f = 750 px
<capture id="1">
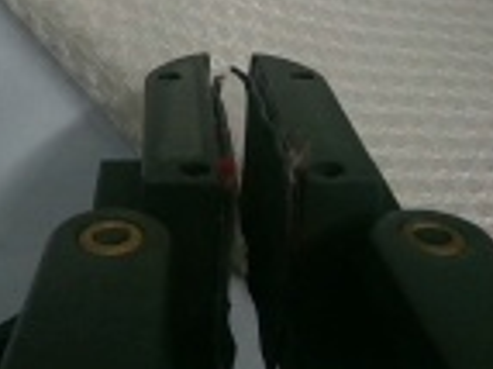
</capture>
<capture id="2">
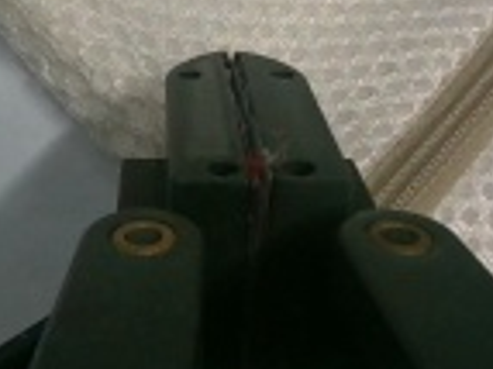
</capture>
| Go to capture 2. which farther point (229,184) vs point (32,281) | point (32,281) |
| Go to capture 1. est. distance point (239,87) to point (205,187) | 3.8 centimeters |
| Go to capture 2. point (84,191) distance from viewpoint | 10.8 centimeters |
